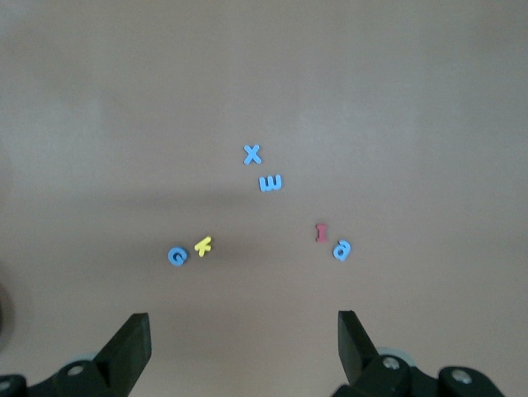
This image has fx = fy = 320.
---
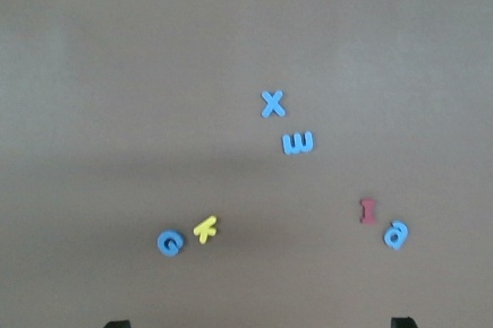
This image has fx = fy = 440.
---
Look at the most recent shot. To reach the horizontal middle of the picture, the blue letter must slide left.
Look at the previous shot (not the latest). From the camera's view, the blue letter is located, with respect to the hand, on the right.
